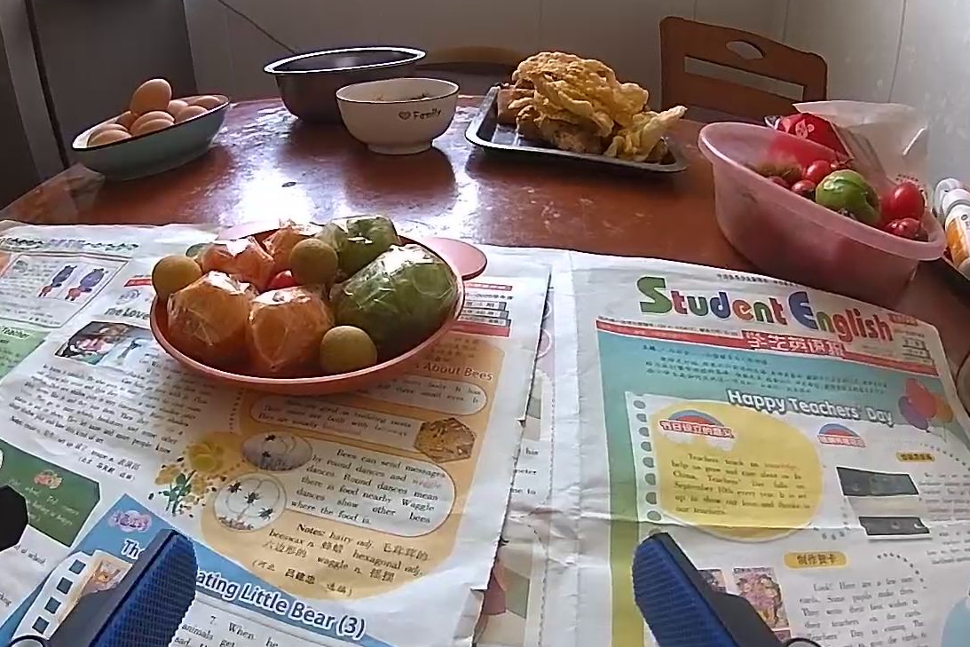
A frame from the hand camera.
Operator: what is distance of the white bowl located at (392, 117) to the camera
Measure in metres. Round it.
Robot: 0.42m
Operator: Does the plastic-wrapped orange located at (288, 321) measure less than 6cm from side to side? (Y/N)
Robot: Y
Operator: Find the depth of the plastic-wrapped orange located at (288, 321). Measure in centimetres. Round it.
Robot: 22cm
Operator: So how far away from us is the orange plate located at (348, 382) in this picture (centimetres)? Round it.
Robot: 21cm
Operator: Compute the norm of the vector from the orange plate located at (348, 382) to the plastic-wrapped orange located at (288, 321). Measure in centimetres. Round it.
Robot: 4cm
